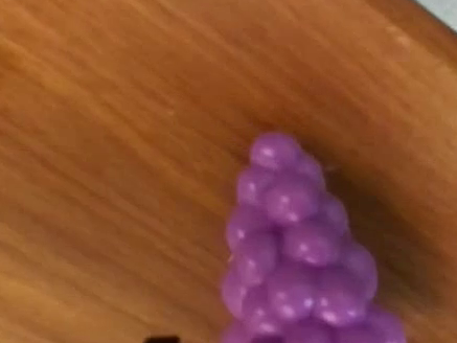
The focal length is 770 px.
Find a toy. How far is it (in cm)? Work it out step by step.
Position in the image: (313, 342)
Endpoints: (229, 327), (373, 297)
Apparent size = sqrt((373 - 229)**2 + (327 - 297)**2) = 147 px
True size ~ 3.2 cm
Distance = focal length * true size / apparent size = 770 * 3.2 / 147 = 16.8 cm
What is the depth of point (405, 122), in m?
0.19
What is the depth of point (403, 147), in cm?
19.0
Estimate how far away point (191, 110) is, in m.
0.19
